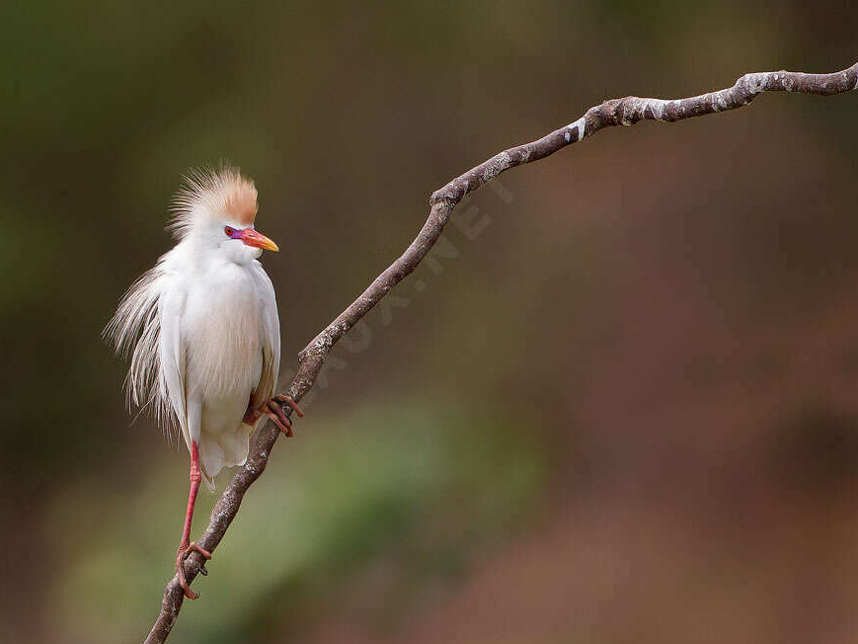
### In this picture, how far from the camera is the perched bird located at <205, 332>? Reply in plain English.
Around 1.33 metres.

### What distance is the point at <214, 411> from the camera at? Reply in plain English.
It's about 1.37 metres away.

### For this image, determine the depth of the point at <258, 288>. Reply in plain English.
Its depth is about 1.32 metres.

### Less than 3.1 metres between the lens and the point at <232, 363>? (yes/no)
yes

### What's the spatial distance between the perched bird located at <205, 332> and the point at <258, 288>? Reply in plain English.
My estimate is 0.06 metres.

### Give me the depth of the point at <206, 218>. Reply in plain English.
I'd estimate 1.31 metres.

